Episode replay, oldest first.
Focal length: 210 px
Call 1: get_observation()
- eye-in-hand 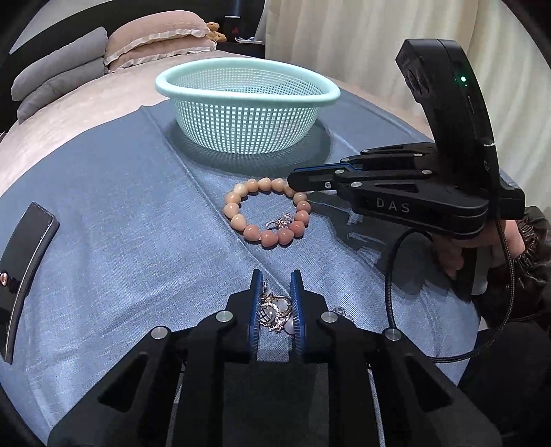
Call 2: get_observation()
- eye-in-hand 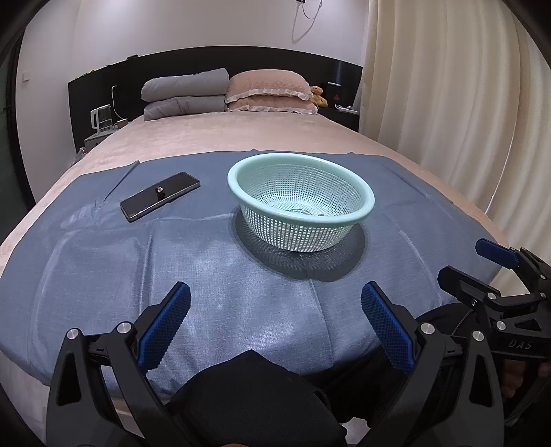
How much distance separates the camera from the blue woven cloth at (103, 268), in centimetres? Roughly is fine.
22
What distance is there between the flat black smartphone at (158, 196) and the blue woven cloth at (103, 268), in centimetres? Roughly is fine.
18
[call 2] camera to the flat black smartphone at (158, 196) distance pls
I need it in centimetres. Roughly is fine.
35
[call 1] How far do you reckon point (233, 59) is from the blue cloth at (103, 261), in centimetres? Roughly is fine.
31
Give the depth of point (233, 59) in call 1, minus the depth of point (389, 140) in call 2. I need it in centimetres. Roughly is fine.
-118
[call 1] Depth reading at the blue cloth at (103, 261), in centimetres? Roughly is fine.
11
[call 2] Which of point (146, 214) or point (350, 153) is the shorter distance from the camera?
point (146, 214)
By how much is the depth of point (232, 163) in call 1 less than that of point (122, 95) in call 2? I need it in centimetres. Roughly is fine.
106
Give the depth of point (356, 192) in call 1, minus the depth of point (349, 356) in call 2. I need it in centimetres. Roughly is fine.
-8
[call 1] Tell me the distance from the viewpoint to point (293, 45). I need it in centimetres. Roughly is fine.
110
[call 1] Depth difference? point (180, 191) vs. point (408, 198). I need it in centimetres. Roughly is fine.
7
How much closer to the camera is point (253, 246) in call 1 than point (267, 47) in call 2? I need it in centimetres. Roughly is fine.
125
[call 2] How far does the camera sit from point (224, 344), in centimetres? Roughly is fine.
19
